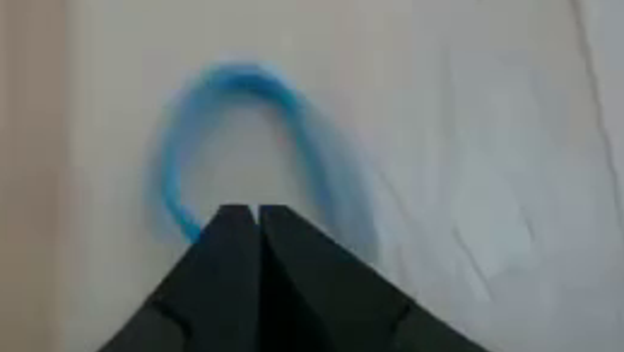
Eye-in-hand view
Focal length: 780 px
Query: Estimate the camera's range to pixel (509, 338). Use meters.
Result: Maybe 0.14 meters.
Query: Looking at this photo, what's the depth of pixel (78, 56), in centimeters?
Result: I'd say 14 centimeters.
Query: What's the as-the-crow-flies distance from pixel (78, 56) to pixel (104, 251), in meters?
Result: 0.04 meters
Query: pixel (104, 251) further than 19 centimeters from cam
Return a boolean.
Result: False
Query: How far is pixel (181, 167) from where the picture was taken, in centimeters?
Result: 14 centimeters from the camera.
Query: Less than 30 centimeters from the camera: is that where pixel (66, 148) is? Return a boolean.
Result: True
